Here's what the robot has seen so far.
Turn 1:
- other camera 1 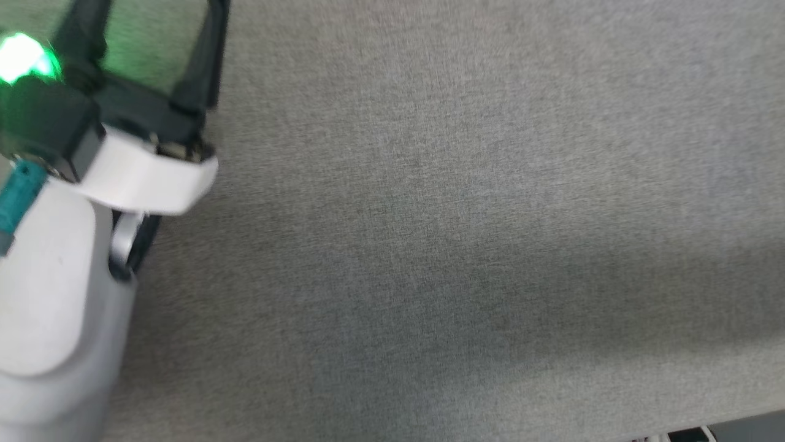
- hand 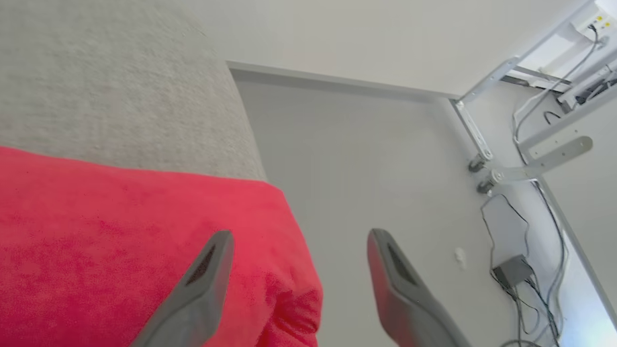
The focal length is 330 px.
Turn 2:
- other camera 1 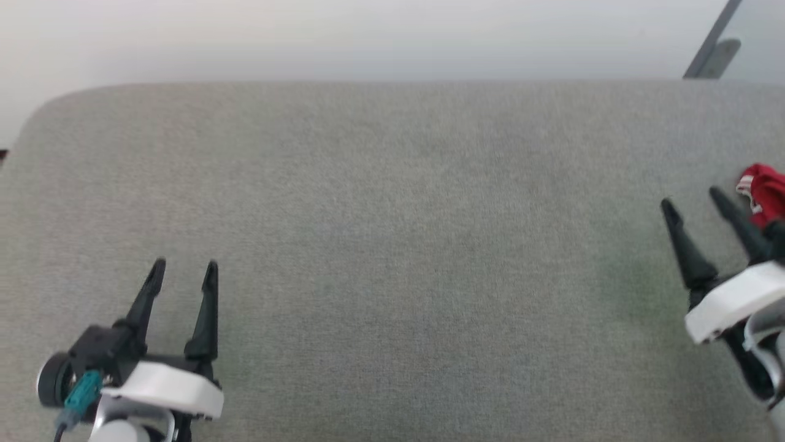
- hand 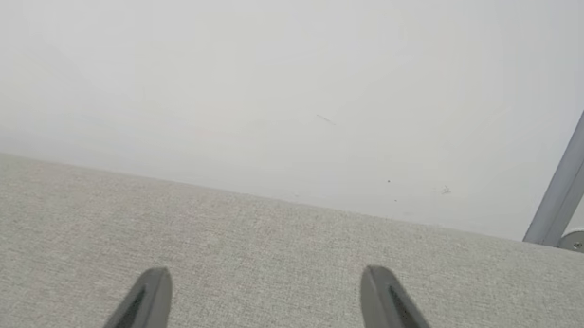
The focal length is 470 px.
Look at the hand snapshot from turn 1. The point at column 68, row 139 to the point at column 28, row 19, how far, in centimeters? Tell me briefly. I'd say 11.0 cm.
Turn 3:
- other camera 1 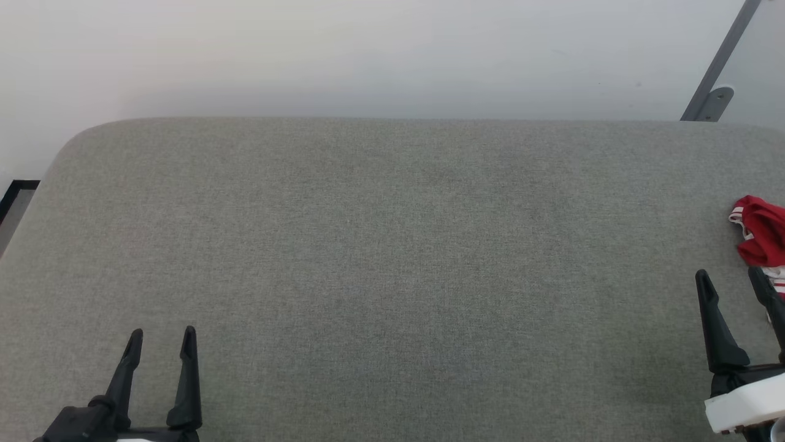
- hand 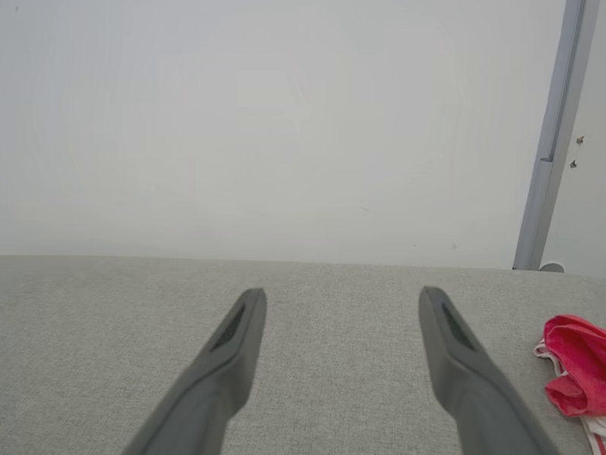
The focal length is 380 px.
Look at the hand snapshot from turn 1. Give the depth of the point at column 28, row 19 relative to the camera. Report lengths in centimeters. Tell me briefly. Roughly 21.1 cm.
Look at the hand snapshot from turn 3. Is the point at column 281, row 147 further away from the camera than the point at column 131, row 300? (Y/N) Y
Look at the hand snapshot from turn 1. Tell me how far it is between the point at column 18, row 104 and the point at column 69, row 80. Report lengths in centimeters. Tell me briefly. My estimate is 3.5 cm.
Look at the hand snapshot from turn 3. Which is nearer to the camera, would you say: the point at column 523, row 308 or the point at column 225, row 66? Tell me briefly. That's the point at column 523, row 308.
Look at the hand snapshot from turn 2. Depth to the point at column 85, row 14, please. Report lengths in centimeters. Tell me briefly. Roughly 51.8 cm from the viewpoint.
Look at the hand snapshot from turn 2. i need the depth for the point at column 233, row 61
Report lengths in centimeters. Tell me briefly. 52.2 cm.
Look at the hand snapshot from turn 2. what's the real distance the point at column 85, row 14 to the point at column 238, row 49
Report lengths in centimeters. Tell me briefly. Estimated: 17.8 cm.
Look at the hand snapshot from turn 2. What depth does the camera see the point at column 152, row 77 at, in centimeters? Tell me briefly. Its depth is about 54.4 cm.
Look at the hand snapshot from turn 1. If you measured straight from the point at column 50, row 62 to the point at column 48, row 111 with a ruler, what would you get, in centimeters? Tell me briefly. Roughly 4.3 cm in a straight line.
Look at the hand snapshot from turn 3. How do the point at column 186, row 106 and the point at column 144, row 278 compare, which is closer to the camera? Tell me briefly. That's the point at column 144, row 278.
